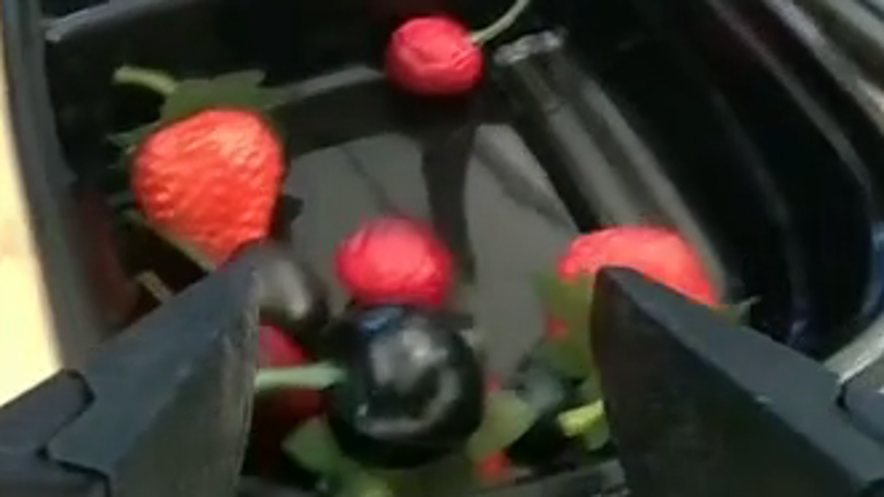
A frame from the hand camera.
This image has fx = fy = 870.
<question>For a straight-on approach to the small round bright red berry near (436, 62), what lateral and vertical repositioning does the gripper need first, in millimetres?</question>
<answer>In the wrist camera view, aligning the jaws with the small round bright red berry near (436, 62) takes a move of 11 mm to the right and 1 mm up.</answer>
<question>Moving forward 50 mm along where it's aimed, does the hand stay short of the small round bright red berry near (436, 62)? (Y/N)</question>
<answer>Y</answer>
